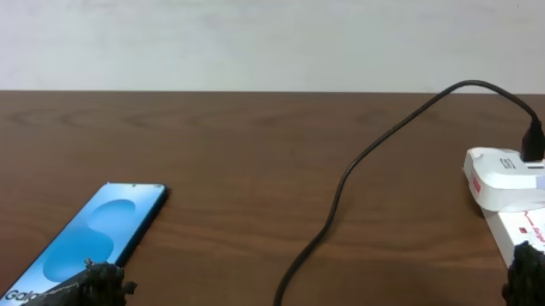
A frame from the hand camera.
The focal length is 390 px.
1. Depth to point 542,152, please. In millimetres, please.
304 mm.
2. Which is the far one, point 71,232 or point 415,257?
Point 71,232.
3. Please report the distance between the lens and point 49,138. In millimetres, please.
550 mm.
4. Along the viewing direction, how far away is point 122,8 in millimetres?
604 mm.
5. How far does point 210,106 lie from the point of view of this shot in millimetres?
595 mm.
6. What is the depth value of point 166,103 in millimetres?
621 mm.
